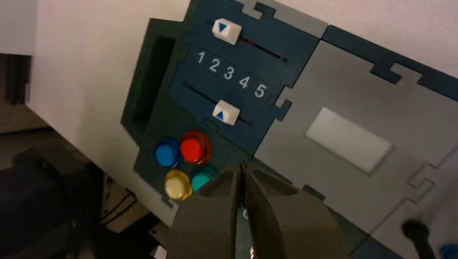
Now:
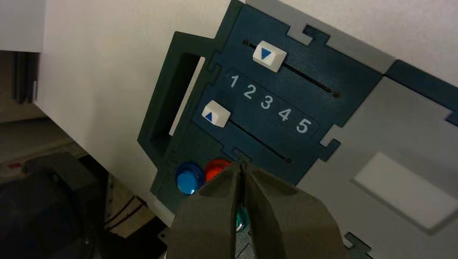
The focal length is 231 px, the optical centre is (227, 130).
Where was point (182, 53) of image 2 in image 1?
[157, 36]
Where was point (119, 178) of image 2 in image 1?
[109, 173]
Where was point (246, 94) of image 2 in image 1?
[211, 67]
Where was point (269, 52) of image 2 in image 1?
[225, 25]
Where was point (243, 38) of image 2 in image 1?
[206, 18]
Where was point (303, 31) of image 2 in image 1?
[255, 8]
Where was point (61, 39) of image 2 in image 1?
[52, 41]
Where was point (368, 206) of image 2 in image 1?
[319, 158]
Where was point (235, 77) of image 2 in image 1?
[202, 53]
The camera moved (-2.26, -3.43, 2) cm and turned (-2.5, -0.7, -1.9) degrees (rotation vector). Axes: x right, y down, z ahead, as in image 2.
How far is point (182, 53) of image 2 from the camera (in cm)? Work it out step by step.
In image 1: (157, 36)
Lens distortion: small
With the camera's turn undone = (157, 36) rotated by (2.5, 0.7, 1.9) degrees = (162, 22)
Parallax in y = 22 - 53 = -31 px
Pixels from centre = 22 - 130 = -108 px
Depth = (focal length * move down - pixels from centre * move ahead) / parallax = (231 * (-3.43) - (-108) * 2) / (-31) = (-792.33 - (-216)) / (-31) = -576.33 / (-31) = 18.6 cm
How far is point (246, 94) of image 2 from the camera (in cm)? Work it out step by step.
In image 1: (211, 67)
Lens distortion: small
With the camera's turn undone = (211, 67) rotated by (2.5, 0.7, 1.9) degrees = (216, 56)
Parallax in y = 56 - 94 = -38 px
Pixels from centre = 56 - 130 = -74 px
Depth = (focal length * move down - pixels from centre * move ahead) / parallax = (231 * (-3.43) - (-74) * 2) / (-38) = (-792.33 - (-148)) / (-38) = -644.33 / (-38) = 17.0 cm
